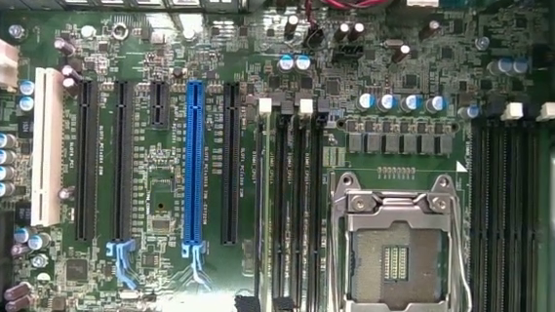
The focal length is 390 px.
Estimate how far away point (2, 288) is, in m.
0.21
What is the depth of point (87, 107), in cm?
21.3
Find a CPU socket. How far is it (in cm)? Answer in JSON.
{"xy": [398, 284], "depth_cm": 21.9}
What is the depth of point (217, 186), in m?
0.22
